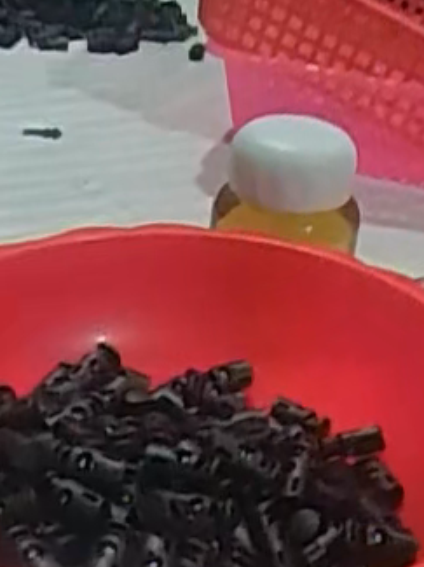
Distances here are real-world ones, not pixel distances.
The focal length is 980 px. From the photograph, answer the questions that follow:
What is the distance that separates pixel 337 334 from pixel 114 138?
35.7cm

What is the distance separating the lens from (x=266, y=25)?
2.256 feet

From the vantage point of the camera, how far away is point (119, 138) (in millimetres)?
737

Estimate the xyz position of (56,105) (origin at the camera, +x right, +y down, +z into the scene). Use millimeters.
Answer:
(-118, -134, 773)

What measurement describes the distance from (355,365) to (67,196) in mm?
317

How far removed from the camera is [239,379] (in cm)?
44.1

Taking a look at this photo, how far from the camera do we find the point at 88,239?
446 mm

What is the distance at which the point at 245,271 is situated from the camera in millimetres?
443

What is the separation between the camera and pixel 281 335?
1.446ft

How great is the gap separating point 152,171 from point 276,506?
1.298 ft

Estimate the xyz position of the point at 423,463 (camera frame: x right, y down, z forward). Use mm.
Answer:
(88, 75, 401)

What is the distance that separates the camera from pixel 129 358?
0.44 metres

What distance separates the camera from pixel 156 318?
441 millimetres

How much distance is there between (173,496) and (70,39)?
66.3 centimetres

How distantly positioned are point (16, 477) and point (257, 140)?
23.1 centimetres

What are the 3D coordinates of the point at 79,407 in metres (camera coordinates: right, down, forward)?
(-0.051, 0.048, 0.378)

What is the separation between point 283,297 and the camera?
17.26 inches
